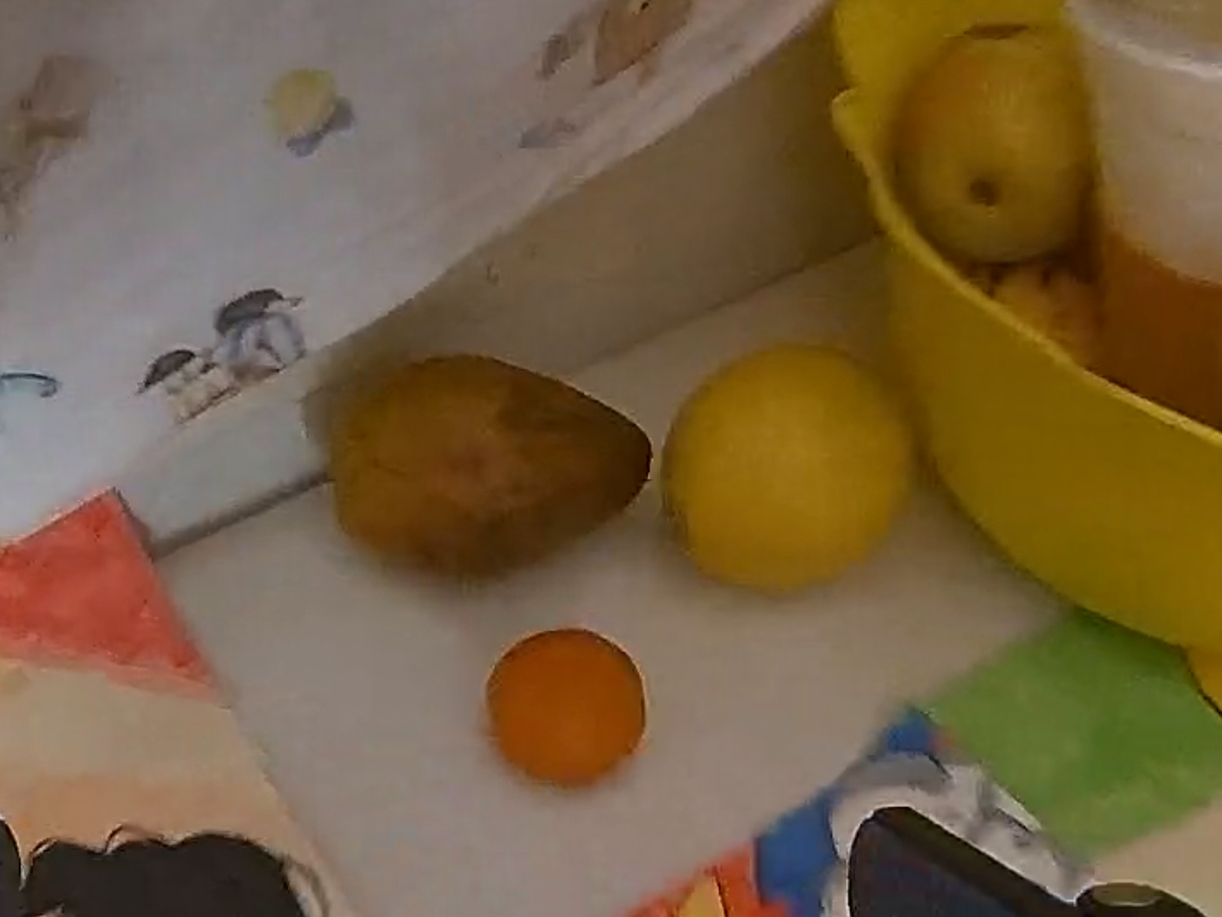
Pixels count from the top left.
Between the lemon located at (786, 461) and the small orange located at (567, 702), which is tinier in actual size?
small orange

Given that the small orange located at (567, 702) won't move, must the lemon go left or right to reach it?
left

To land on the small orange located at (567, 702), should the lemon move up or down on screen?
down

